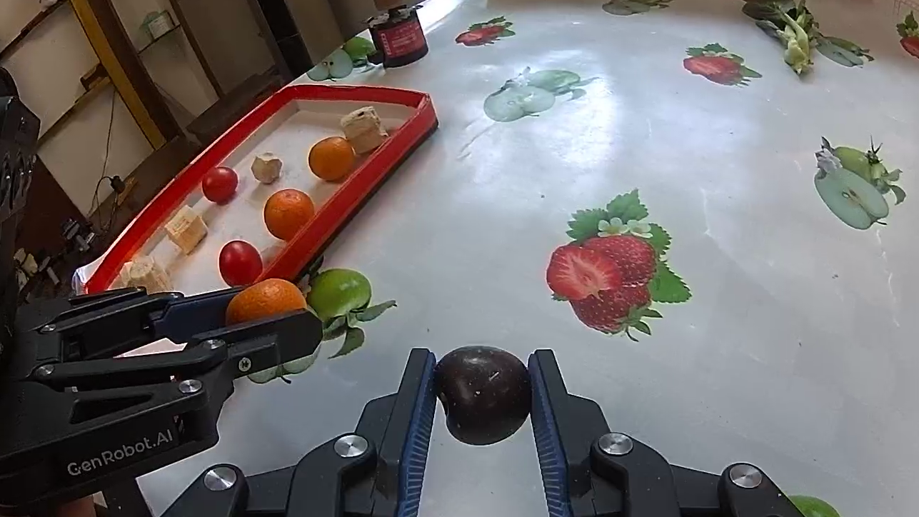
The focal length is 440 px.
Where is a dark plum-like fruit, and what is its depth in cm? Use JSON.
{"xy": [480, 383], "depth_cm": 10.8}
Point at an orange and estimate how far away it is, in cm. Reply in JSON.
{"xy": [290, 210], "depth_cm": 26.7}
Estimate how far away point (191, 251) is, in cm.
30.4
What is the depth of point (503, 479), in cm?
16.1
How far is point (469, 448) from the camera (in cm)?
17.4
